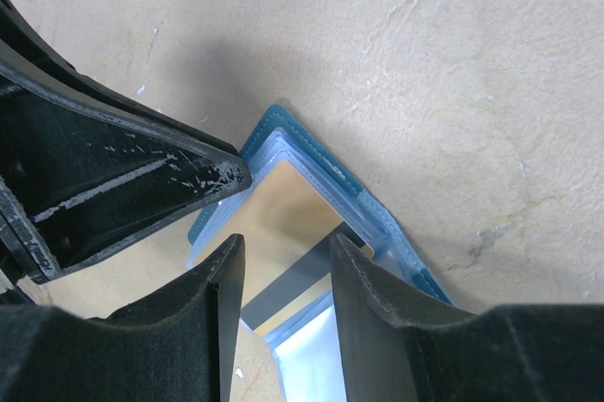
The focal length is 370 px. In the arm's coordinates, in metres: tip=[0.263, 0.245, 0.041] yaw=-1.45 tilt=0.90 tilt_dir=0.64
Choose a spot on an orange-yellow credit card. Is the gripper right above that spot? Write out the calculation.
Orange-yellow credit card: pixel (290, 212)
Where the gripper would land: (305, 233)
Offset right in the image ≈ -0.007 m
Offset up in the image ≈ 0.009 m
Image right, in the arm's axes = (cos(yaw), sin(yaw)) = (cos(-1.45), sin(-1.45)) = (0.121, -0.993)
Image up, in the arm's axes = (-sin(yaw), cos(yaw)) = (0.993, 0.121)
Move = offset right × image right + offset up × image up = -0.007 × (0.121, -0.993) + 0.009 × (0.993, 0.121) = (0.008, 0.008) m
Goal = tip + move = (0.263, 0.245) + (0.008, 0.008) = (0.271, 0.253) m
Distance to move = √(0.008² + 0.008²) = 0.011 m
Lined up (within 0.02 m)? 0.011 < 0.02, so yes
